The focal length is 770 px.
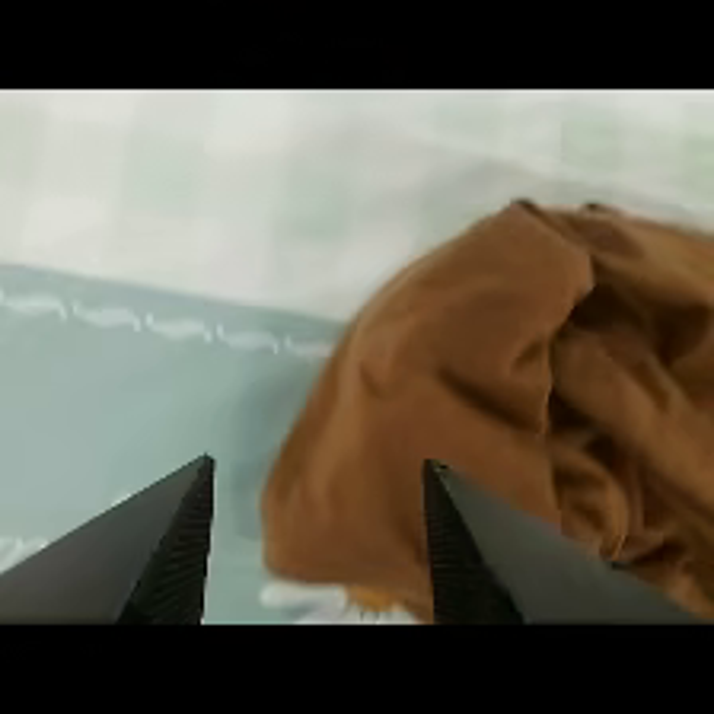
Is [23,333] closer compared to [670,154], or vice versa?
[23,333]

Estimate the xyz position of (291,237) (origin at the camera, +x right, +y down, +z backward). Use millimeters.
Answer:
(-21, -69, -397)

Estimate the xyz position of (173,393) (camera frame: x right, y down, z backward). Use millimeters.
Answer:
(-77, 12, -373)

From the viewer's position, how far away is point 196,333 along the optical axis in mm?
379

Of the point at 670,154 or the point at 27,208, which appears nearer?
the point at 27,208

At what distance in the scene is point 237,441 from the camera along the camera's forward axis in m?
0.378

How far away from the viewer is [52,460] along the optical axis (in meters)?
0.356

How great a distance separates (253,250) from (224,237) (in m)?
0.016

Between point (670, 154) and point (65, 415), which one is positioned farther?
point (670, 154)

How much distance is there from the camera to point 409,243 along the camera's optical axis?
41.3 cm

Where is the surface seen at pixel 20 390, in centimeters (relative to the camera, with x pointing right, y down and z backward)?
(-14.5, 1.0, -35.6)

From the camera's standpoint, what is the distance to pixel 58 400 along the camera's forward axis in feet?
1.180

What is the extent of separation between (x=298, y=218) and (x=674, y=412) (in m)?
0.220

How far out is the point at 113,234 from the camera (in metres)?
0.375

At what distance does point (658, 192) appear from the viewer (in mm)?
455

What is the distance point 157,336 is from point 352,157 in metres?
0.141

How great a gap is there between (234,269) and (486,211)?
0.145m

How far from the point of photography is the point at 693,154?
464 mm

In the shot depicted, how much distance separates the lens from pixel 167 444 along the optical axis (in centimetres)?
37.0

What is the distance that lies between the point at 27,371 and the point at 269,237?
135mm

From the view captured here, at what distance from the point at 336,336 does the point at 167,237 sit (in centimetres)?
9.8
